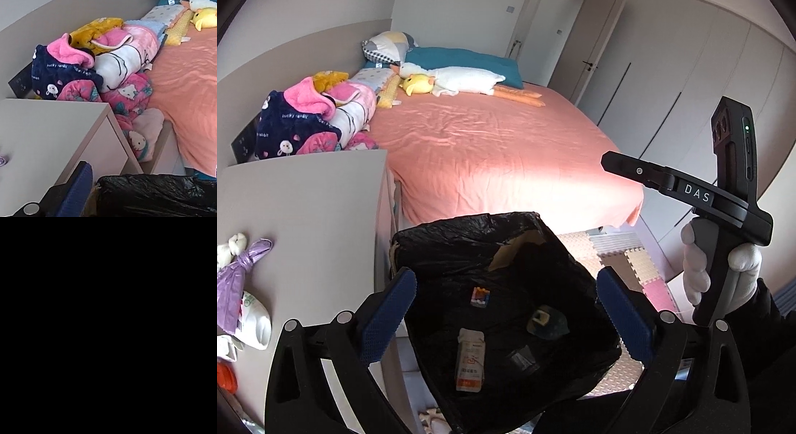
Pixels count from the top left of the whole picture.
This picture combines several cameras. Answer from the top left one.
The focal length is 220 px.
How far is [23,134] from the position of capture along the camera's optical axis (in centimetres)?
53.9

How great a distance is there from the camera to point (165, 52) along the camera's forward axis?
1.170 m

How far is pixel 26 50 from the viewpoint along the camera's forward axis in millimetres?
853

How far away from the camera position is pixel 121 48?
3.078ft

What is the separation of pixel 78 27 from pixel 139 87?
0.493 metres

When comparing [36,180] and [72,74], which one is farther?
[72,74]

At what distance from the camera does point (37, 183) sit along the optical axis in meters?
0.392

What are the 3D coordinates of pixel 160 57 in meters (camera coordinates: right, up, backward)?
(0.272, 0.275, -1.148)

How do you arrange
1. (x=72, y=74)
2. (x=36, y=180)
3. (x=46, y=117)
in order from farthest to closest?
(x=72, y=74)
(x=46, y=117)
(x=36, y=180)

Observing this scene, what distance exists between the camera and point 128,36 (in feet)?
3.097

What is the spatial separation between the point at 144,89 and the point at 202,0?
1.009 metres

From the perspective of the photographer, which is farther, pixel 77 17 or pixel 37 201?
pixel 77 17

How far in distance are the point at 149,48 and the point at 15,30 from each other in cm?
62.1

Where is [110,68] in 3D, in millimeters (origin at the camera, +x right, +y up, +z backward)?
(6, 152, -850)

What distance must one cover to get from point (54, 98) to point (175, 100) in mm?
462

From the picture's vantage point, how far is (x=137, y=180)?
1.387ft

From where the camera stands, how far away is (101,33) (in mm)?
953

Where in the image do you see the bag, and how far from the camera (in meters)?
(155, 189), 0.409 meters
